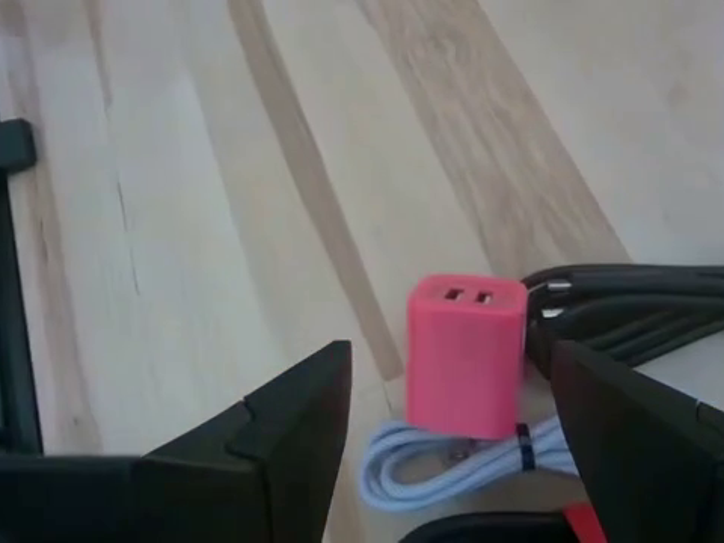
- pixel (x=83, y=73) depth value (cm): 25.8
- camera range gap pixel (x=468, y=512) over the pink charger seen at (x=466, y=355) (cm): 2.4
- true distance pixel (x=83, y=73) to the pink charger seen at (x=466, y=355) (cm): 24.2
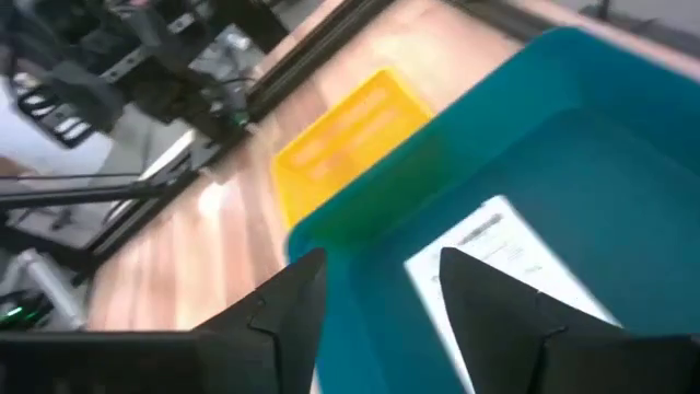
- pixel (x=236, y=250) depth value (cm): 43.7
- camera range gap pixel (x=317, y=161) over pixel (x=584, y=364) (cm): 33.3
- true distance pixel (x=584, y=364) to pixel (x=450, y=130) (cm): 23.4
